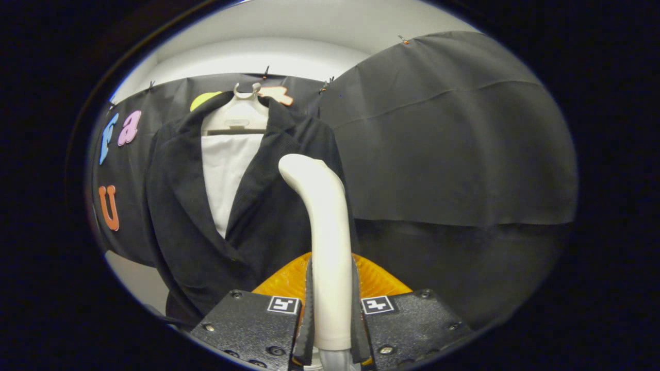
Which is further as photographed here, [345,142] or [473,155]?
[345,142]

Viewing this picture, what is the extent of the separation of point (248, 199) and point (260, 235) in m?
0.068

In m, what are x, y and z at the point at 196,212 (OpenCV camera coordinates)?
(-0.195, 0.040, 0.170)

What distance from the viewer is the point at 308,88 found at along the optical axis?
761 millimetres

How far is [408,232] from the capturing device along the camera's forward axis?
0.402 m

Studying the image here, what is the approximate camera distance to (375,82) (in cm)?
47.3

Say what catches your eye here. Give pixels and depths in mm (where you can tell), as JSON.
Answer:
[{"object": "black jacket", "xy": [268, 216], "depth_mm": 241}, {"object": "white hanger", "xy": [240, 116]}, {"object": "cream-white garment steamer", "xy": [325, 221]}, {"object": "pale wall strip", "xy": [268, 51]}]

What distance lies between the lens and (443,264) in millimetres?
306

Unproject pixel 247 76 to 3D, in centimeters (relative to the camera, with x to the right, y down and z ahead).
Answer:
(-44.9, -65.8, 56.1)

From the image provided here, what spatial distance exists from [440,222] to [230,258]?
1.404 ft

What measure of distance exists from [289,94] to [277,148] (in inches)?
27.11

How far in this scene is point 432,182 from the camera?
13.64 inches

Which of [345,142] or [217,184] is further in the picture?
[345,142]

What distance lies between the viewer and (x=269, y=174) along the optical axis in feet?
0.772

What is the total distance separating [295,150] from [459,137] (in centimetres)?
35.2

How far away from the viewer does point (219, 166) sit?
220 mm

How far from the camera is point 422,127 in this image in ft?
1.183

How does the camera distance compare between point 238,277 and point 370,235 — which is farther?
point 370,235
